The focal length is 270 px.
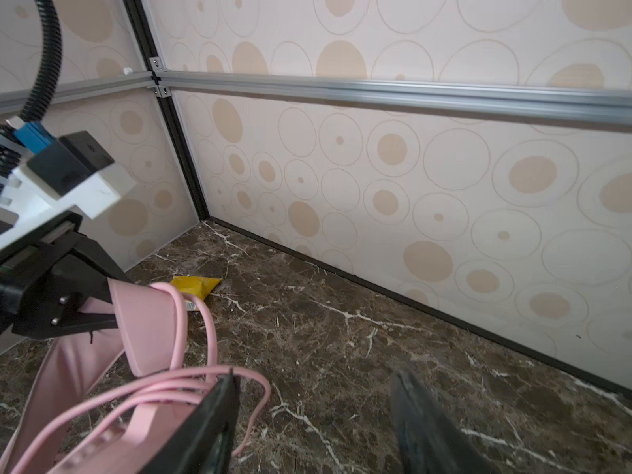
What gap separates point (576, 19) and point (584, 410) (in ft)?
1.805

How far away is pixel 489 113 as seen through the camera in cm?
39.6

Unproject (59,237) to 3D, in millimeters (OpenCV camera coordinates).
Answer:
(-208, 0, 216)

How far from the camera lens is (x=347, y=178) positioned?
1.960ft

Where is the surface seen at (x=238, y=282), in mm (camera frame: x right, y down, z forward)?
(-203, 112, 701)

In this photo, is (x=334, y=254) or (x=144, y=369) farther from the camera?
(x=334, y=254)

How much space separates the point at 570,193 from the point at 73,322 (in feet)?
2.013

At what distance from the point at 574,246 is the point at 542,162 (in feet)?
0.482

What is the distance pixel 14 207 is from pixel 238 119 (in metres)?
0.561

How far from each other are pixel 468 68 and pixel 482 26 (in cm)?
4.6

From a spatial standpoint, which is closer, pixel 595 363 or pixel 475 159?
pixel 475 159

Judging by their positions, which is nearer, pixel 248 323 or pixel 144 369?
pixel 144 369

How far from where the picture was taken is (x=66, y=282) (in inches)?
7.59

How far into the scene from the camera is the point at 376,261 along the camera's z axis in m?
0.677

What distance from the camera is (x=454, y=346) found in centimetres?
54.4

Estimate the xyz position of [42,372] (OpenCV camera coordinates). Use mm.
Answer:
(-210, 97, 205)

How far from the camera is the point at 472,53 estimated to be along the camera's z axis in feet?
1.216

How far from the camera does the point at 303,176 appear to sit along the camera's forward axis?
2.177 feet

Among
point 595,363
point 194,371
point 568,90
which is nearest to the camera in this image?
point 194,371

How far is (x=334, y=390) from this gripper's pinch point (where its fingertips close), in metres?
0.450

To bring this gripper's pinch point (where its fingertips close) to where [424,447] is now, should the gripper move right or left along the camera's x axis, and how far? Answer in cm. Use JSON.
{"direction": "right", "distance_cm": 2.9}

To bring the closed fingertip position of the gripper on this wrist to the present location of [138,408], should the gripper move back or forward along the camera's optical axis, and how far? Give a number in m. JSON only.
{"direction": "forward", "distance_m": 0.039}

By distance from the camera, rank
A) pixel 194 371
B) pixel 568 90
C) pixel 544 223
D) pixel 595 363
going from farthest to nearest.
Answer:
pixel 595 363 → pixel 544 223 → pixel 568 90 → pixel 194 371

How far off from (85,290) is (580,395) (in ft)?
2.376

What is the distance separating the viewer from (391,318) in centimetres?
60.0

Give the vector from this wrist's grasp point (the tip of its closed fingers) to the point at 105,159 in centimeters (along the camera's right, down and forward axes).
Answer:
(-14.4, -10.0, 8.8)

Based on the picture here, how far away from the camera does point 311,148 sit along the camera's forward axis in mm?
606
